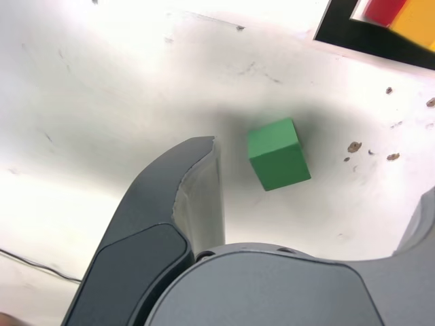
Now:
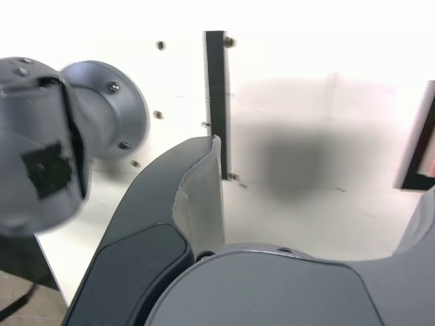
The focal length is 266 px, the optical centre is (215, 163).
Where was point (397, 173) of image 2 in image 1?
[326, 11]
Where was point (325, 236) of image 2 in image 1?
[217, 110]
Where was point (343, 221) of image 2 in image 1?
[243, 87]
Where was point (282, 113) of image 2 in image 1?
out of view
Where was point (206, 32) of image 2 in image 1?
out of view
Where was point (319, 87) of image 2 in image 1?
out of view
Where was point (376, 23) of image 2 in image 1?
out of view
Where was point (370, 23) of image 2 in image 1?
out of view
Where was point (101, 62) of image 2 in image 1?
out of view
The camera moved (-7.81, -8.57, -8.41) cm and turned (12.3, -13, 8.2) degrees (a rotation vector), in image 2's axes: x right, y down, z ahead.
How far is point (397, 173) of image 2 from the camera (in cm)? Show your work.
Match in image 1: (326, 11)
Lens distortion: small
Without the rotation = (326, 11) rotated by (-12.3, 13, -8.2) degrees = (368, 49)
Shift in y = 49 − 173 = -124 px
Pixels from centre = 49 − 163 = -114 px
Depth = (focal length × move down − pixels from centre × move ahead) ÷ shift = (266 × (-8.57) − (-114) × (-8.41)) ÷ (-124) = (-2279.62 − 958.74) ÷ (-124) = -3238.36 ÷ (-124) = 26.1 cm
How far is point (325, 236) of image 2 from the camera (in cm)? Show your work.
Match in image 1: (217, 110)
Lens distortion: small
Without the rotation = (217, 110) rotated by (-12.3, 13, -8.2) degrees = (274, 163)
Shift in y = 163 − 236 = -73 px
Pixels from centre = 163 − 163 = 0 px
Depth = (focal length × move down − pixels from centre × move ahead) ÷ shift = (266 × (-8.57) − 0 × (-8.41)) ÷ (-73) = (-2279.62 − 0) ÷ (-73) = -2279.62 ÷ (-73) = 31.2 cm
